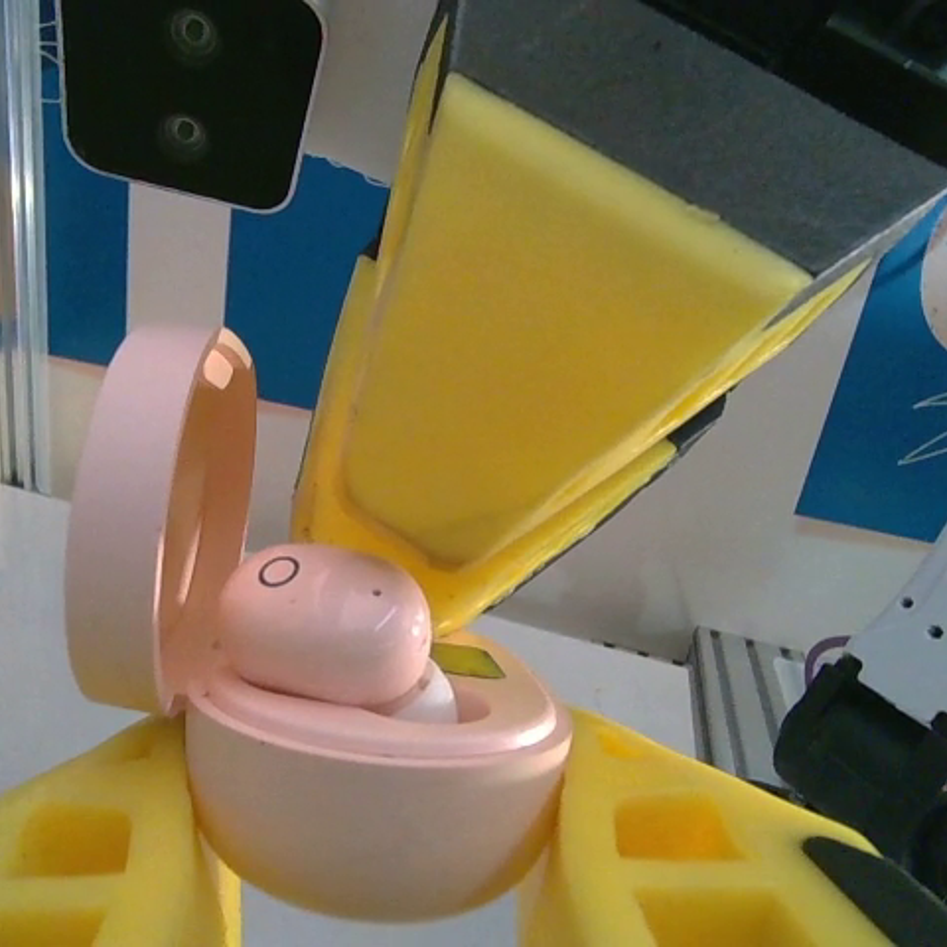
> To be horizontally centred in the wrist-camera photo, does the pale pink earbud seen at <324, 622> need to move right or left?
Right.
> Given the location of the lid seen at <158, 513>, what camera-frame translation (left/right, up/down, forward/back) would bring the pale pink earbud seen at <324, 622> to it? (in metres)
0.016 m left, 0.011 m up and 0.002 m back.
> Along the horizontal axis of the image, is the lid seen at <158, 513> left or right of the charging case seen at <348, 809>?
Left.
> Taking the pale pink earbud seen at <324, 622> as the starting point, is the charging case seen at <348, 809> up or down in the frame?
Down.
> Would a finger opening of 0.03 m be wide enough for the pale pink earbud seen at <324, 622>?
Yes.
